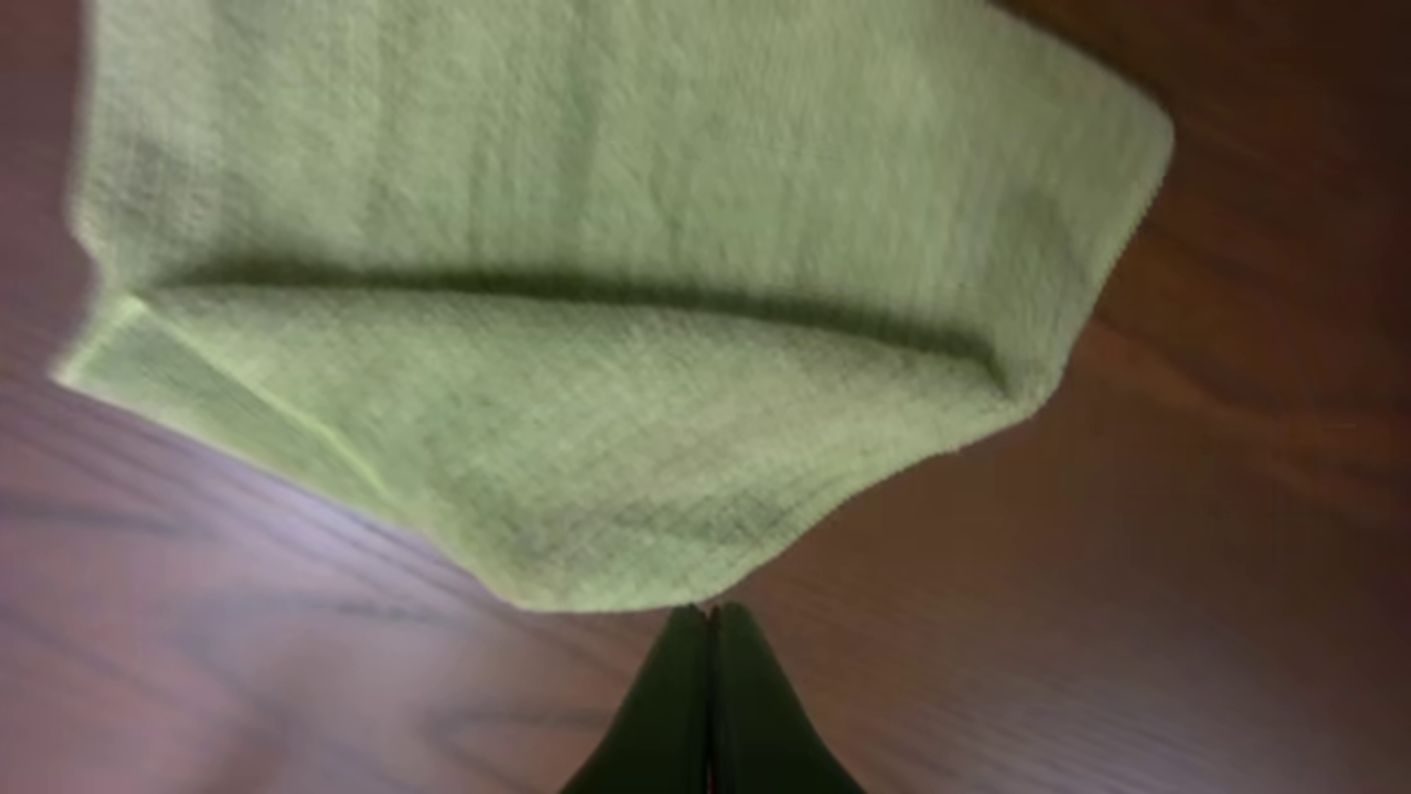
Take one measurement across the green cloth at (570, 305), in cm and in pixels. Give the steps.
True span ≈ 31.3 cm
Edges: (95, 305), (1090, 305)
Span in the image = 1090 - 95 = 995 px
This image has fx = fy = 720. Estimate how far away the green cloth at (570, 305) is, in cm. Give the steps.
Depth = focal length × true span / span in the image = 720 × 31.3 / 995 = 22.6 cm
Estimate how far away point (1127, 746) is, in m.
0.282
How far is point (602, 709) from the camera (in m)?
0.272
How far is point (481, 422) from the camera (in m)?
0.224
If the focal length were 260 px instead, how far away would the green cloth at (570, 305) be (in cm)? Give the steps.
Depth = focal length × true span / span in the image = 260 × 31.3 / 995 = 8.2 cm
